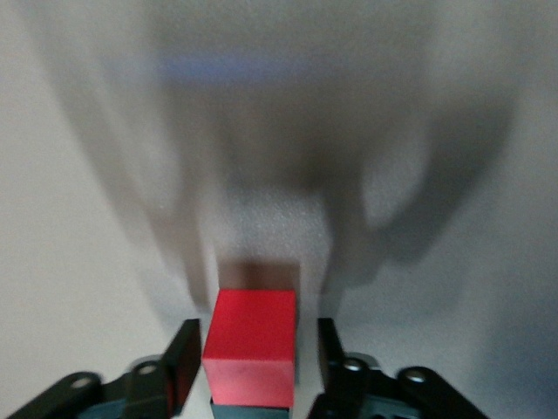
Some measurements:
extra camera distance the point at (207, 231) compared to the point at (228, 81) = 3 cm
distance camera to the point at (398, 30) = 9 cm
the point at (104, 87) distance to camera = 11 cm
